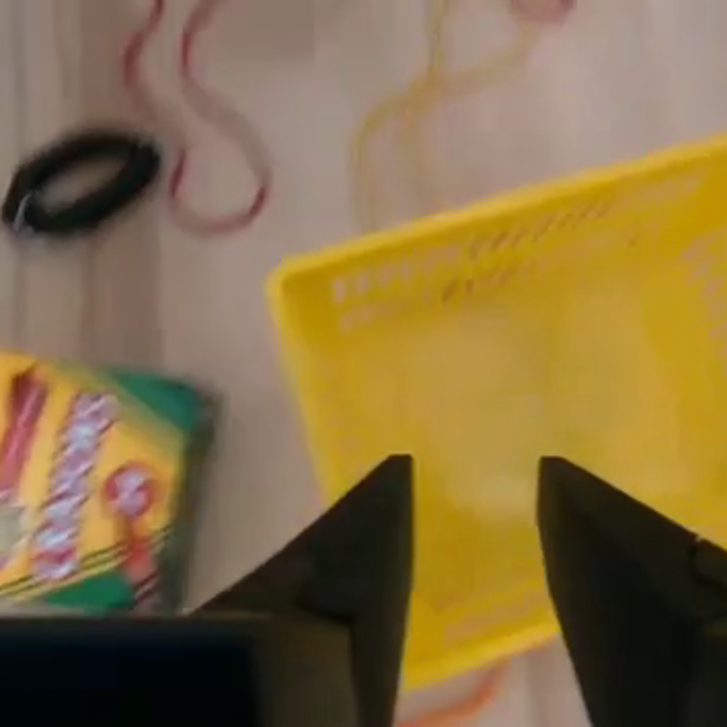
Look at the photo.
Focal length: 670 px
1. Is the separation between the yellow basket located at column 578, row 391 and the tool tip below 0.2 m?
yes
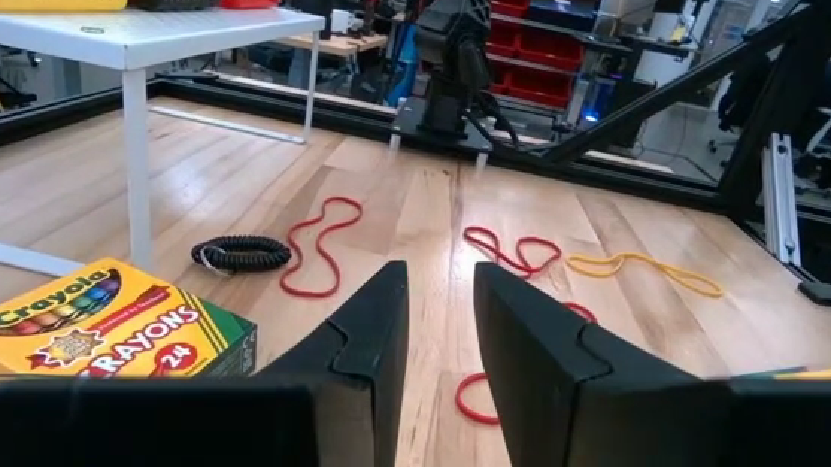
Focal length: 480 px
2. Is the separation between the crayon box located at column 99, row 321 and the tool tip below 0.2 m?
yes
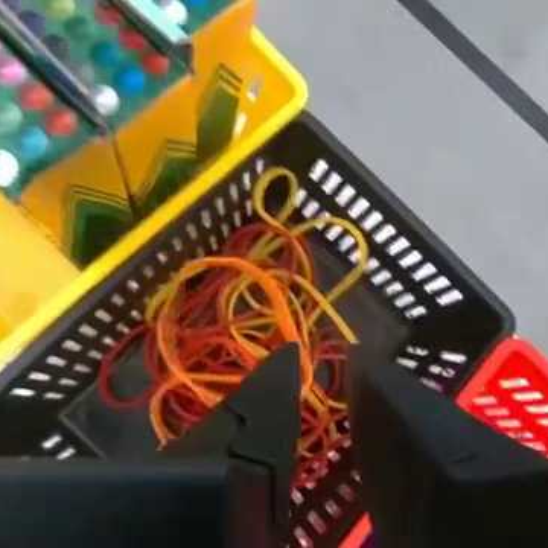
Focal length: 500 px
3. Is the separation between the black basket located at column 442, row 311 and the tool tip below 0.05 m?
no
